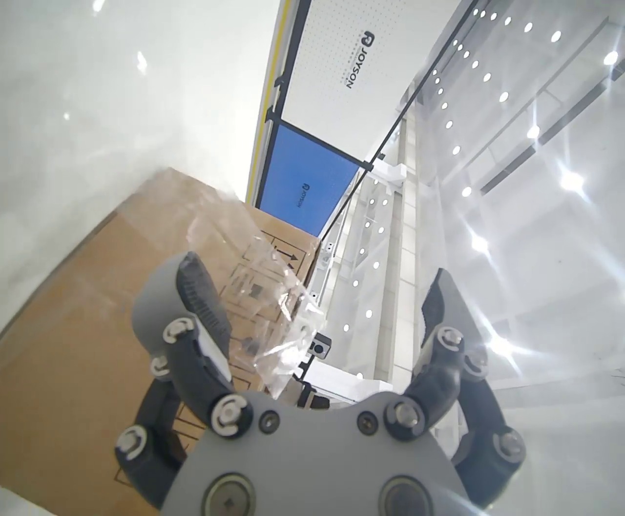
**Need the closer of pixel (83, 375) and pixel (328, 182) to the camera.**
pixel (83, 375)

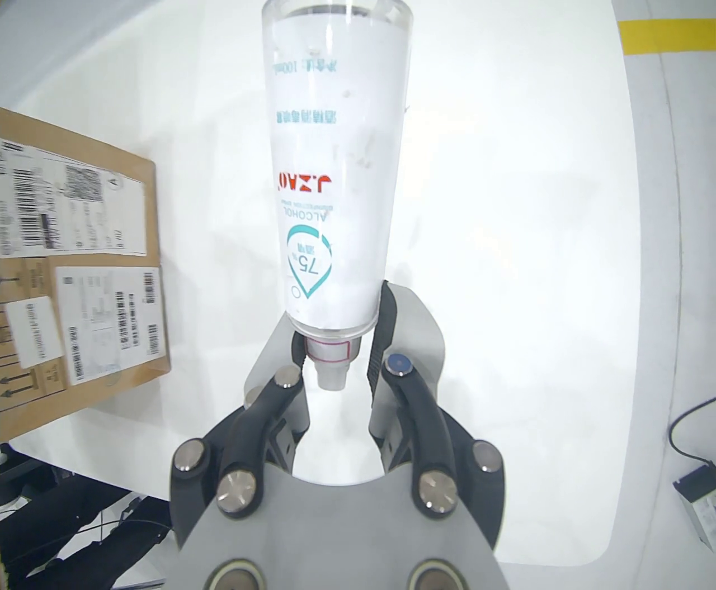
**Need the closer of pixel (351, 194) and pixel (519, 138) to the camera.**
pixel (351, 194)

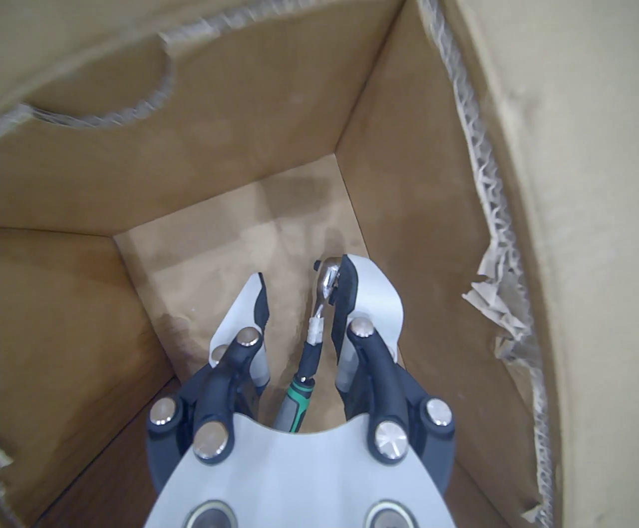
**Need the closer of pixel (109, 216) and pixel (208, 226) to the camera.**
pixel (109, 216)

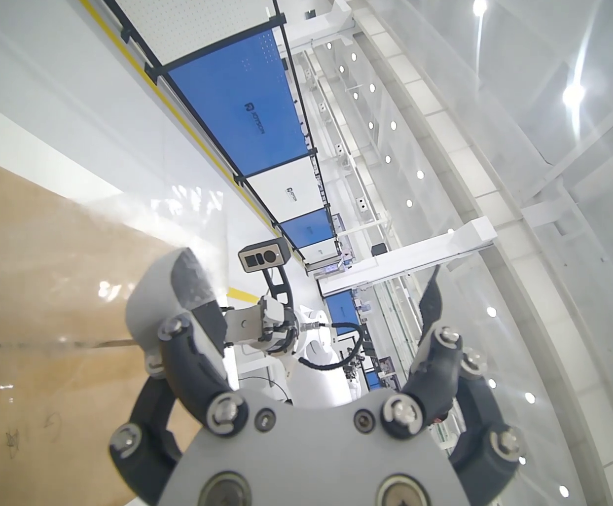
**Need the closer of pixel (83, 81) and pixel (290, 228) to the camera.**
pixel (83, 81)

